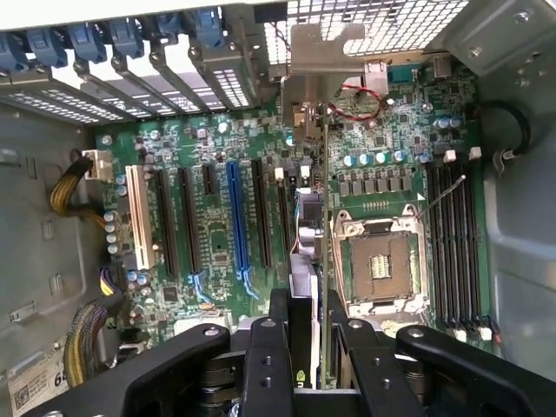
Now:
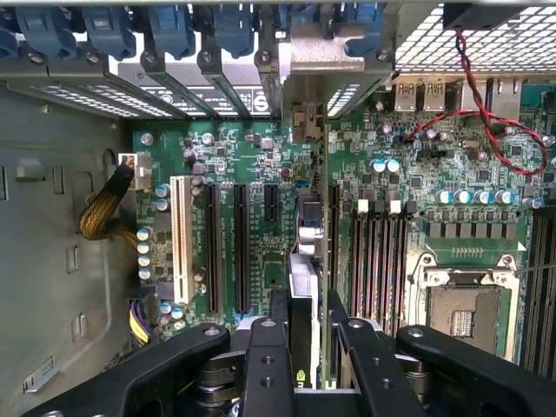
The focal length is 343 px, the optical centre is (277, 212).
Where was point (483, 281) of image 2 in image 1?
[392, 229]
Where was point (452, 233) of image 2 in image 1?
[358, 190]
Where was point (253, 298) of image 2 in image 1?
[204, 262]
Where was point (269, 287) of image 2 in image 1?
[217, 252]
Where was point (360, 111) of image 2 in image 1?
[273, 100]
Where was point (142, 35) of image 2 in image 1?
[72, 50]
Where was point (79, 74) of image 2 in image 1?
[32, 81]
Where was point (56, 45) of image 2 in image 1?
[12, 61]
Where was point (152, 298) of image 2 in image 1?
[120, 269]
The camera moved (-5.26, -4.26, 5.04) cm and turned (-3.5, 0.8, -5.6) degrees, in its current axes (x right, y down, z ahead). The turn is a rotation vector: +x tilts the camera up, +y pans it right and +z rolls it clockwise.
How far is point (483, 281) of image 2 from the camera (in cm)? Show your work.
In image 1: (392, 229)
Lens distortion: small
Without the rotation = (392, 229) rotated by (3.5, -0.8, 5.6) degrees = (385, 219)
Disparity in x = 385 − 483 = -98 px
Pixels from centre = 385 − 277 = 108 px
Depth = (focal length × move right − pixels from centre × move ahead) ÷ disparity = (343 × (-5.26) − 108 × 5.04) ÷ (-98) = (-1804.18 − 544.32) ÷ (-98) = -2348.5 ÷ (-98) = 24.0 cm
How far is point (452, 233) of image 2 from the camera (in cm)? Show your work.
In image 1: (358, 190)
Lens distortion: small
Without the rotation = (358, 190) rotated by (3.5, -0.8, 5.6) degrees = (356, 177)
Disparity in x = 356 − 452 = -96 px
Pixels from centre = 356 − 277 = 79 px
Depth = (focal length × move right − pixels from centre × move ahead) ÷ disparity = (343 × (-5.26) − 79 × 5.04) ÷ (-96) = (-1804.18 − 398.16) ÷ (-96) = -2202.34 ÷ (-96) = 22.9 cm
